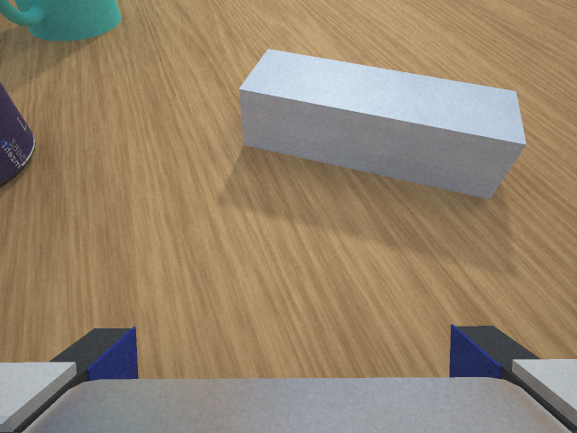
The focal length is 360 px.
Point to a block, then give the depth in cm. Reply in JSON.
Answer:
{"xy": [383, 121], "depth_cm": 18.6}

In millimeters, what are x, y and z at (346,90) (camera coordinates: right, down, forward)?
(32, -69, 199)

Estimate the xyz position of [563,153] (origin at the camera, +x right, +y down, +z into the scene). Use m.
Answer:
(0.175, -0.040, 0.230)

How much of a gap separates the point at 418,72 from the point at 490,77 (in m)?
0.057

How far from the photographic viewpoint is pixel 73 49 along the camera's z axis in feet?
0.984

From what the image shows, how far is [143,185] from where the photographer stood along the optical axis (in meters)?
0.202

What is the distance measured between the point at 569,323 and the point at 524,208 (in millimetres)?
66

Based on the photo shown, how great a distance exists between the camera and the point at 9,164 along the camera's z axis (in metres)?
0.194

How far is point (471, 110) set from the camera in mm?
190

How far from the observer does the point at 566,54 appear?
12.49 inches

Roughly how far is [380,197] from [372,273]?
0.166ft

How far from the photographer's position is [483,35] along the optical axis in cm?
33.7

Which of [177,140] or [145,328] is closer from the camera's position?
[145,328]

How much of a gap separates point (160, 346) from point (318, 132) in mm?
134

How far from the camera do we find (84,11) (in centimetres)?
29.9

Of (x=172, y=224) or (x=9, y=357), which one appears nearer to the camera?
(x=9, y=357)

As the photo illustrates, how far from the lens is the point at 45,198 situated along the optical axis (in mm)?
194
